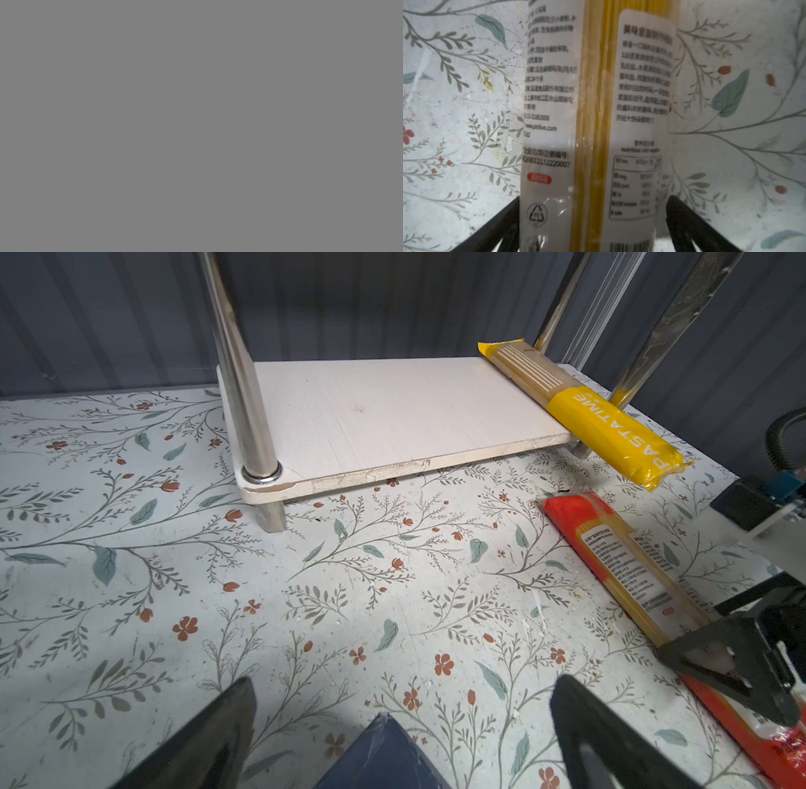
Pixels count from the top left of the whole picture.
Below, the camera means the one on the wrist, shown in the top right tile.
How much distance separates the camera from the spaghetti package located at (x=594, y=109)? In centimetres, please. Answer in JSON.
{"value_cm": 6.9}
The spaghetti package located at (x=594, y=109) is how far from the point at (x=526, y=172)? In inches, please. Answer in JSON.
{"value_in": 1.8}
